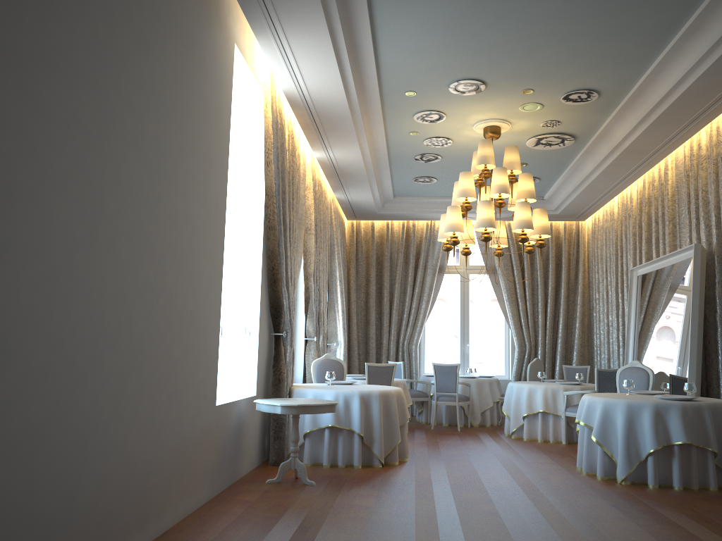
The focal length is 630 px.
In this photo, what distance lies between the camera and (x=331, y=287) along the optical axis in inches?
464

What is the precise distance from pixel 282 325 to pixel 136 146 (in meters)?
3.78

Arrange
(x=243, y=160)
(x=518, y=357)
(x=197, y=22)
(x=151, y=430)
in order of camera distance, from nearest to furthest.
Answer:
(x=151, y=430) → (x=197, y=22) → (x=243, y=160) → (x=518, y=357)

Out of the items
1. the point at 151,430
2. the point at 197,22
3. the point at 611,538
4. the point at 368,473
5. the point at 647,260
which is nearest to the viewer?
the point at 151,430

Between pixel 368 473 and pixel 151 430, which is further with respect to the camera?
pixel 368 473

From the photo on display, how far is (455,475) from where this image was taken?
21.3 ft

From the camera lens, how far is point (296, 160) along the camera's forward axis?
808 cm

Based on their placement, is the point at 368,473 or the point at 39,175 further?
the point at 368,473

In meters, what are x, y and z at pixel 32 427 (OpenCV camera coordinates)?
(-1.46, 0.70, 2.77)

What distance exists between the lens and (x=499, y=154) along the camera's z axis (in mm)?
9615

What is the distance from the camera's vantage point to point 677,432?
609cm

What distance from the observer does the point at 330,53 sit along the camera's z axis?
5947 millimetres

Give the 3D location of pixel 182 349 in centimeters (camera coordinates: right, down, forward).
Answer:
(-130, 57, 456)

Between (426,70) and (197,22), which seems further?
(426,70)

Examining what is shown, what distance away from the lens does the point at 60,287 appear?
9.76ft

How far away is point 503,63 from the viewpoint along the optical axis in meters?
6.61

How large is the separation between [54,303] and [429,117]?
609cm

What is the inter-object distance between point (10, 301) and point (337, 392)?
15.2 ft

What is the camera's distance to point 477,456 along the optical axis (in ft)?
25.4

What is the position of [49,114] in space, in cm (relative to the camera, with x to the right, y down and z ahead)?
(-143, -72, 287)

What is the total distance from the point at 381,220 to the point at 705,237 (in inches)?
273

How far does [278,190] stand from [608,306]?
7442 mm

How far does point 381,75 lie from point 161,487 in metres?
4.84
